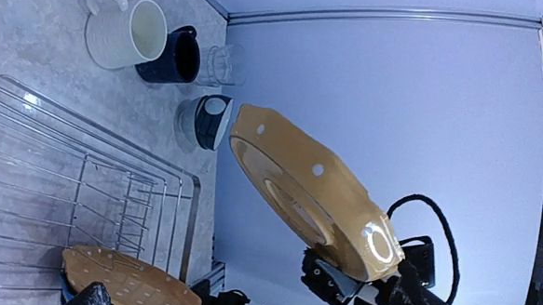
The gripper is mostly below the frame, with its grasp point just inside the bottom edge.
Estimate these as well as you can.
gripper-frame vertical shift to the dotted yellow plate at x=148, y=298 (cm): 24.8 down
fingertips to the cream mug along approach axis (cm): 36.0
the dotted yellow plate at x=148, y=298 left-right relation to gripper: left
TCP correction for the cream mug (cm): 15.8 to the left, 3.2 up
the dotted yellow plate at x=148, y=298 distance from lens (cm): 36.0
